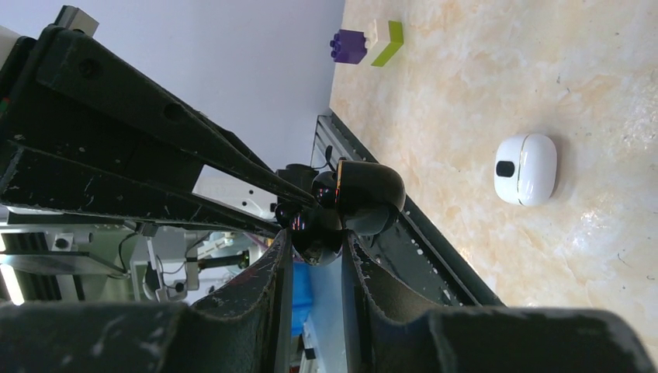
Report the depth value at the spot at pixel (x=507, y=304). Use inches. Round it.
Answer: It's roughly 11 in from the lens.
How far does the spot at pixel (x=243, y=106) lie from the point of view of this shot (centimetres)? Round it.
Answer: Around 77 cm.
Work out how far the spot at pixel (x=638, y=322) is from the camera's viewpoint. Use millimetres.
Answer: I'd estimate 33 mm.
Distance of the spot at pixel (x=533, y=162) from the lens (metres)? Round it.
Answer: Roughly 0.23 m.
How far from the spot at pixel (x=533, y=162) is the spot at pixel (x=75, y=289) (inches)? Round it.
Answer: That's roughly 206 in.
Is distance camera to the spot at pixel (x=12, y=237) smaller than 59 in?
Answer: yes
